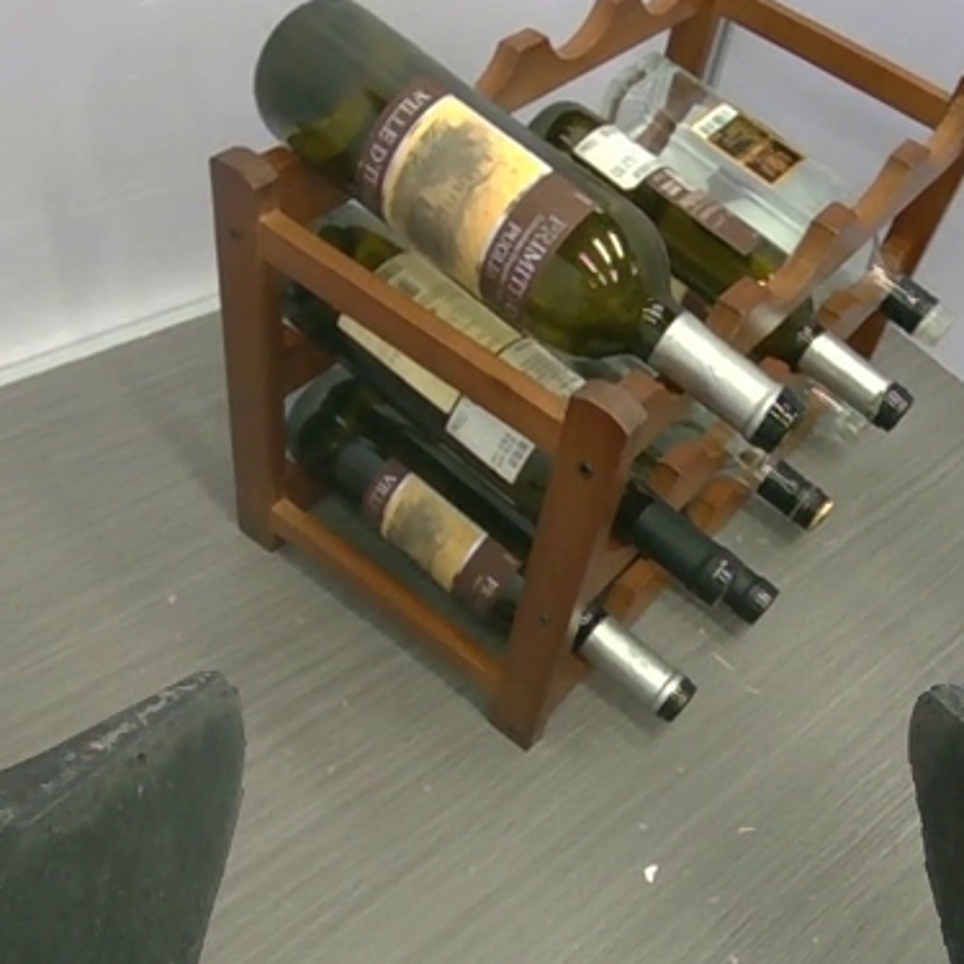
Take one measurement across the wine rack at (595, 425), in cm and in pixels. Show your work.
Actual span ≈ 30.5 cm
Edge pixels: (218, 278), (645, 605)
Span in pixels = √((645 − 218)² + (605 − 278)²) = 538 px
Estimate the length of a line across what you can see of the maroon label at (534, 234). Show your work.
Actual span ≈ 6.1 cm
Edge pixels: (488, 303), (570, 181)
Span in pixels = √((570 − 488)² + (303 − 181)²) = 147 px
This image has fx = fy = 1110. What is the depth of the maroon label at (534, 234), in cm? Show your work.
Depth = focal length × actual span ÷ span in pixels = 1110 × 6.1 ÷ 147 = 46.1 cm
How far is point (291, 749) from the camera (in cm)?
61.3
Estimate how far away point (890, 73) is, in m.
0.710
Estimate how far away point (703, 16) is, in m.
0.761
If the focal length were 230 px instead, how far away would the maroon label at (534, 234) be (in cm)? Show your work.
Depth = focal length × actual span ÷ span in pixels = 230 × 6.1 ÷ 147 = 9.5 cm
